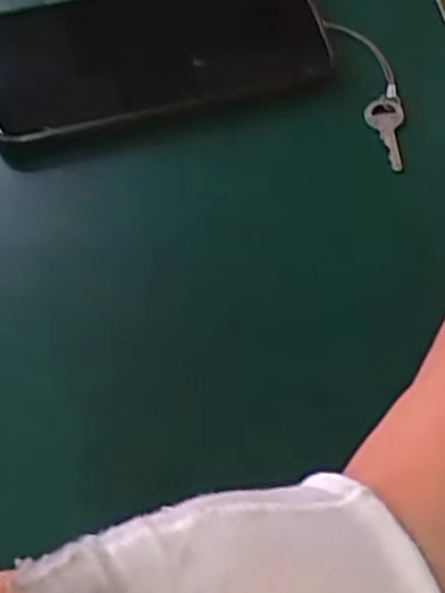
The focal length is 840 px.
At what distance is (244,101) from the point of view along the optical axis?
1.296 feet

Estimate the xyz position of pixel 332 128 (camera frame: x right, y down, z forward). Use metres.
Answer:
(0.051, -0.078, 0.389)

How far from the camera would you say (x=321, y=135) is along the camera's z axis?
15.37 inches

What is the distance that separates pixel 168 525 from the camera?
0.207 meters

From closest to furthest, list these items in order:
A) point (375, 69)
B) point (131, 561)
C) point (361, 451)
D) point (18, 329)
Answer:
point (131, 561) → point (361, 451) → point (18, 329) → point (375, 69)

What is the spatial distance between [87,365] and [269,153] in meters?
0.127

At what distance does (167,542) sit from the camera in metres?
0.204

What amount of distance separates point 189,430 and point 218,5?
0.651ft

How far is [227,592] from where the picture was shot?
0.204m

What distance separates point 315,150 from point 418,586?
223mm

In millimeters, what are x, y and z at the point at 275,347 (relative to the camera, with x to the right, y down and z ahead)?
(23, 22, 370)

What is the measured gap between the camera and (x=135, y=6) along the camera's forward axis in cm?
40.2

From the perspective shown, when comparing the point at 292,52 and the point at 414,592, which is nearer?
the point at 414,592

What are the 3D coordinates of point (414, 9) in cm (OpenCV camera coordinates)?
(9.1, -13.6, 39.7)

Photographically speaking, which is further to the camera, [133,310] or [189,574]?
[133,310]

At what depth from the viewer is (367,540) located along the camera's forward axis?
217mm

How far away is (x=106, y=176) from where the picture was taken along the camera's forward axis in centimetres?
38.1

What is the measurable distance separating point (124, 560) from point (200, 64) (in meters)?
0.257

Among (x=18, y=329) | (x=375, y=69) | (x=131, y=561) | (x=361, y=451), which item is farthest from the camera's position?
(x=375, y=69)

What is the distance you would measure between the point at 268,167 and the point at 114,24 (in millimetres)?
97

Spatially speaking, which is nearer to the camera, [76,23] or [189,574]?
[189,574]

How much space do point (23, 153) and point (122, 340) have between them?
0.094 metres

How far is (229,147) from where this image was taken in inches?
15.40
